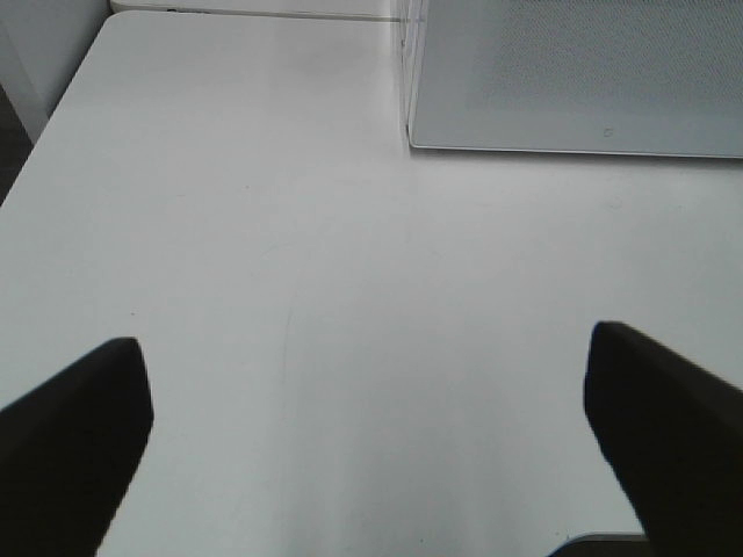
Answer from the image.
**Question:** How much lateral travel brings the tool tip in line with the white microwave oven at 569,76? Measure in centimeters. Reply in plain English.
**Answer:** The TCP must translate sideways to align with the white microwave oven at 569,76, by 16.9 centimeters right.

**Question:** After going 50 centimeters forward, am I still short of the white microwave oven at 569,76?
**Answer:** no

